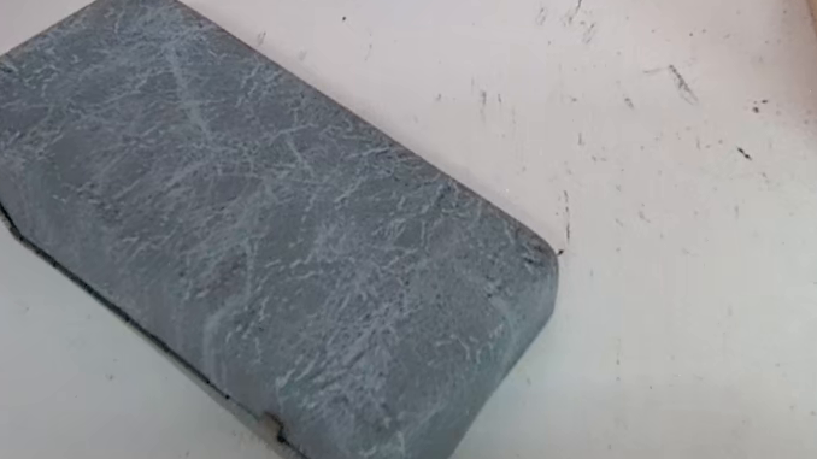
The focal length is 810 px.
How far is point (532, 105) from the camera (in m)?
0.24
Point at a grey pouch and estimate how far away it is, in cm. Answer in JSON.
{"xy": [330, 282], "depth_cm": 17.5}
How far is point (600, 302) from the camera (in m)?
0.20
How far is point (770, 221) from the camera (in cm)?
20.9
